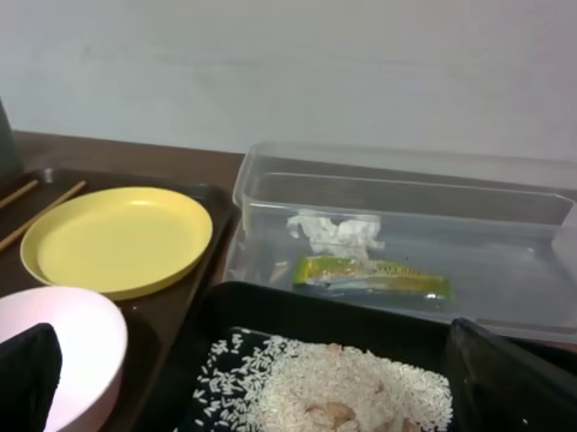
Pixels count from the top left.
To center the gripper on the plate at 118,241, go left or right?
The plate at 118,241? left.
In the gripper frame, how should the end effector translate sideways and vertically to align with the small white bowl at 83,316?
It's 0.113m to the left and 0.106m down in the gripper's frame.
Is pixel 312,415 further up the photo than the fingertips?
No.
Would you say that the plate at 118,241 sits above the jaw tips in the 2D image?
Yes.
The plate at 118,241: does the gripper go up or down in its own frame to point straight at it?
To aim directly at the plate at 118,241, the end effector must shift, in its own frame, down.
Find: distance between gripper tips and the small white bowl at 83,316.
Something like 0.212m.
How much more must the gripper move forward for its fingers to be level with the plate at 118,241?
0.284m in the pointing direction.
